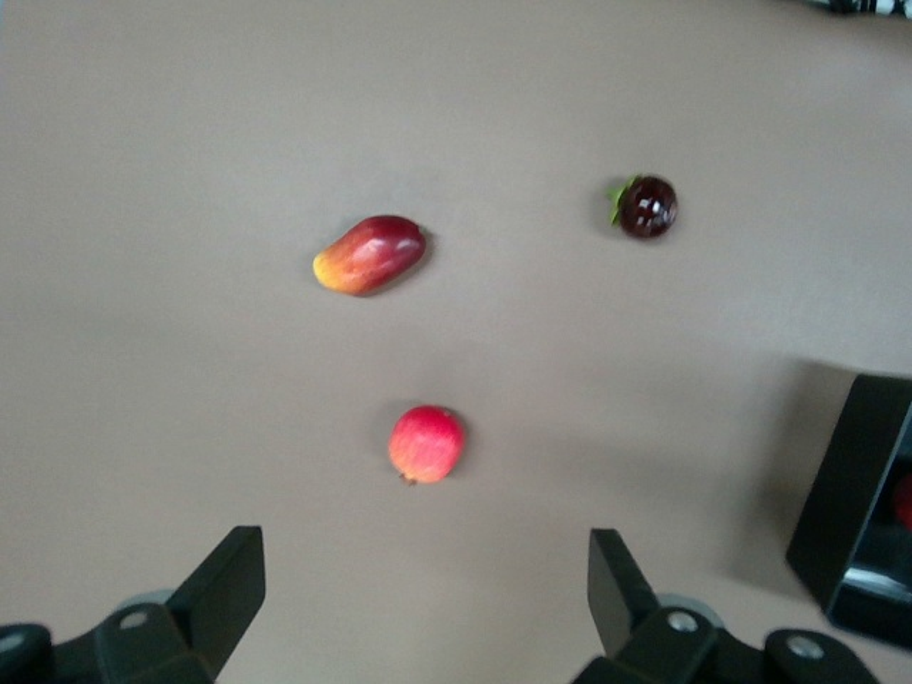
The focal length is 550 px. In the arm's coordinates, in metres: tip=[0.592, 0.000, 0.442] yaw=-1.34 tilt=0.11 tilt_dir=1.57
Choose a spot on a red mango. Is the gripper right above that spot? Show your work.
Red mango: at (385, 245)
Spot straight below the gripper: (497, 378)
Offset right in the picture ≈ -0.108 m
Offset up in the picture ≈ 0.141 m
Picture right, in the arm's axes = (cos(yaw), sin(yaw)) = (cos(-1.34), sin(-1.34)) = (0.229, -0.973)
Picture up, in the arm's axes = (-sin(yaw), cos(yaw)) = (0.973, 0.229)
Move = offset right · picture right + offset up · picture up = -0.108 · (0.229, -0.973) + 0.141 · (0.973, 0.229) = (0.112, 0.137) m
New position = tip + move = (0.592, 0.000) + (0.112, 0.137) = (0.704, 0.137) m
Length of the move = √(0.112² + 0.137²) = 0.177 m
Lined up (within 0.02 m)? 0.177 ≥ 0.02, so no
